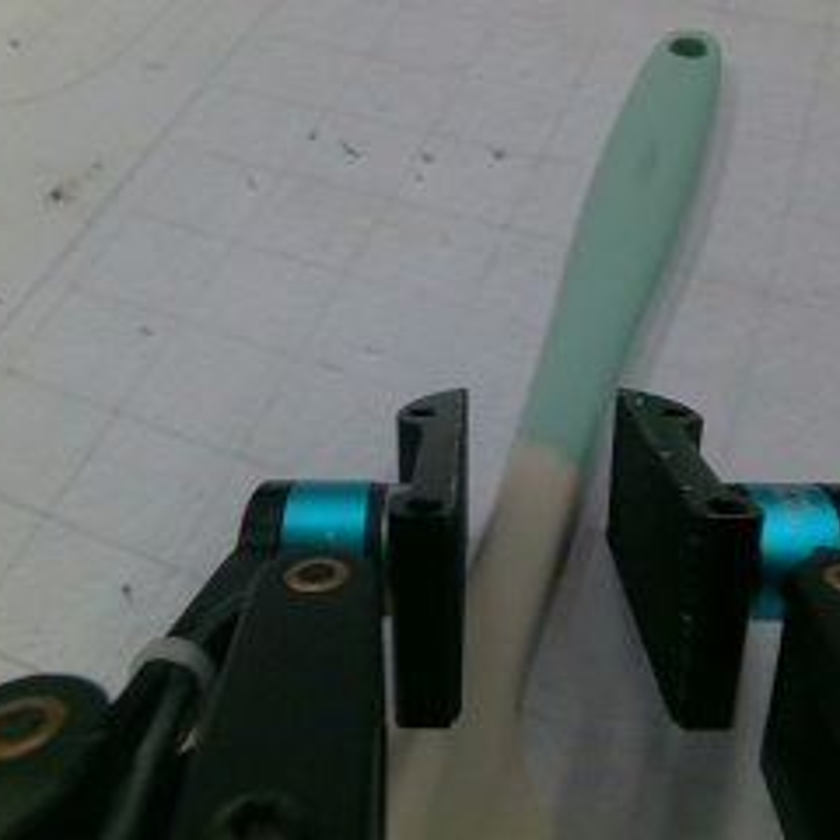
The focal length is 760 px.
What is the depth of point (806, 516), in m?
0.077
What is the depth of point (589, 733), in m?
0.098
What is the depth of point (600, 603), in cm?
10.7
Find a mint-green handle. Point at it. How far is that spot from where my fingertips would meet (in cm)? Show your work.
Where the fingertips would meet: at (533, 470), depth: about 11.4 cm
Mint-green handle: at (645, 176), depth: about 14.4 cm
Forward = object depth - fingertip depth = 14.4 - 11.4 = 3.0 cm
Right of the fingertips: about 2.4 cm
Down from the fingertips: about -5.4 cm
Distance = sqrt(forward^2 + right^2 + down^2) = sqrt(3.0^2 + 2.4^2 + (-5.4)^2) = 6.6 cm
